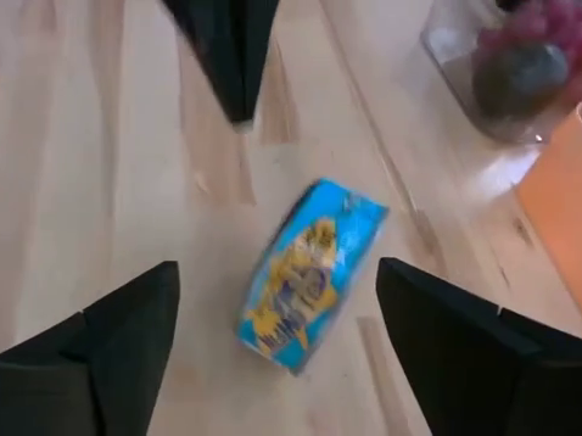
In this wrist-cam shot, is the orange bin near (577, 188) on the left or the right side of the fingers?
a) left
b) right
b) right
